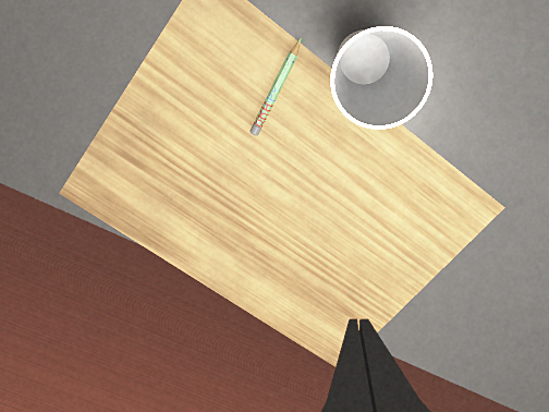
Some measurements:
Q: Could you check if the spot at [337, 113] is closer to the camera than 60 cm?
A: yes
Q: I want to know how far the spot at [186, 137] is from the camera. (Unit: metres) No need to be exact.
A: The camera is 0.50 m from the spot at [186, 137].
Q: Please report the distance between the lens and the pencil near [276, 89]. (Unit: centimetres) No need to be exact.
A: 46 cm.
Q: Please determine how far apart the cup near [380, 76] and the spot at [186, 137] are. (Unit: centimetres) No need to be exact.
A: It comes to 20 cm.
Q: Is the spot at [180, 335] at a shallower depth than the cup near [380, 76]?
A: no
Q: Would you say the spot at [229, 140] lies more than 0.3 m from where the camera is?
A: yes
